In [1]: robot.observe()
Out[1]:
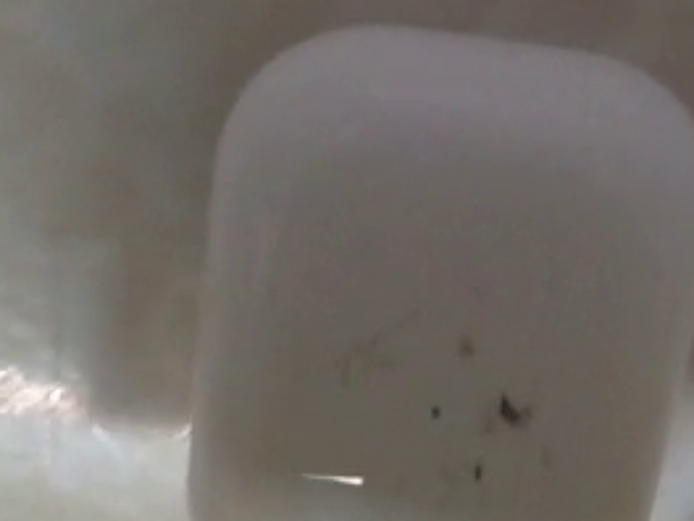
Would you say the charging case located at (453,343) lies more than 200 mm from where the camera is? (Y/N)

N.

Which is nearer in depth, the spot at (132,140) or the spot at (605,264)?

The spot at (605,264).

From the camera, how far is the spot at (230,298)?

90 mm.

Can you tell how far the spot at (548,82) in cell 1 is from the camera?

84 mm.

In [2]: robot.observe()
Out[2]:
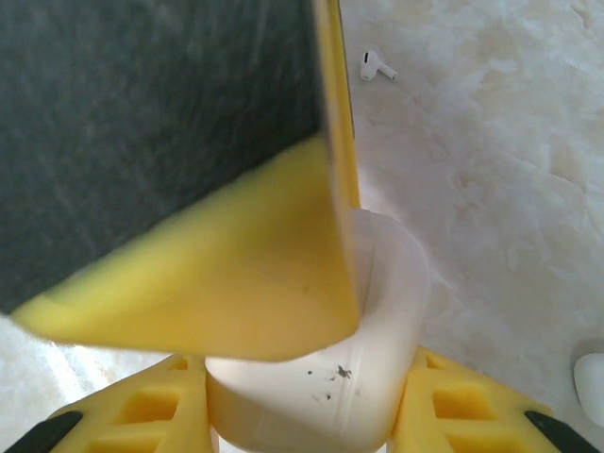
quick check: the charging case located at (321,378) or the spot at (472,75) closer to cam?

The charging case located at (321,378).

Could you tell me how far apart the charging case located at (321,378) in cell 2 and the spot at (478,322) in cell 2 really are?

229 mm.

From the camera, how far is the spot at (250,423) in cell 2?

60 mm.

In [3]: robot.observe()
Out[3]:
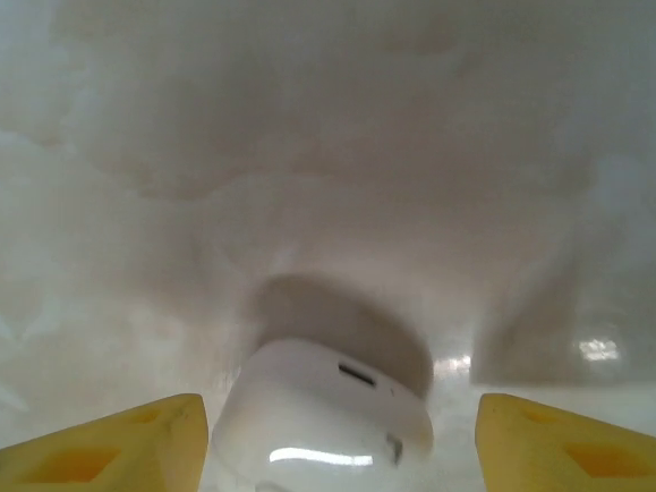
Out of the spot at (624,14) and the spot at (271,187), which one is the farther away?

The spot at (271,187).

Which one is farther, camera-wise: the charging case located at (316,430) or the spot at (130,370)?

The spot at (130,370).

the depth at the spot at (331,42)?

80 mm.

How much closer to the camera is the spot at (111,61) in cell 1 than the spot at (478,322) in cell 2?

157 mm.

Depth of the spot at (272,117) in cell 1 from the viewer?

86 mm.

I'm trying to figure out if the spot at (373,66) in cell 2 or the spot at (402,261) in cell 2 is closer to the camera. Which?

The spot at (402,261) in cell 2.

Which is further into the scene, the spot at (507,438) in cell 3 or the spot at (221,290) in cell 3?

The spot at (221,290) in cell 3.

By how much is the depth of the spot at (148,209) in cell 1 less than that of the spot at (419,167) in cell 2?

185 mm.

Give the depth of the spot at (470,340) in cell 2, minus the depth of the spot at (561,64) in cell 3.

181 mm.

